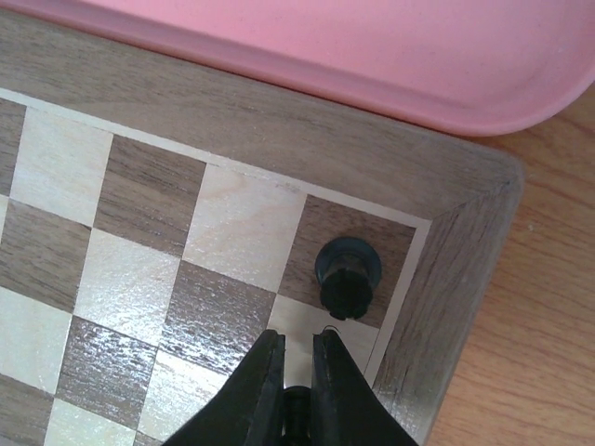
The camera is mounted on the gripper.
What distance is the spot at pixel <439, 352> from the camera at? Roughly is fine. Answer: 0.10 metres
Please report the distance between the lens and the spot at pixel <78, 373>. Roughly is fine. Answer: 0.12 metres
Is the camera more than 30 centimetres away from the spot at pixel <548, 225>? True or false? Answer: false
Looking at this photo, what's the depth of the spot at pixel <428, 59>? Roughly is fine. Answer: 0.11 metres
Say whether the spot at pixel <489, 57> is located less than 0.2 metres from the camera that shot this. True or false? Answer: true
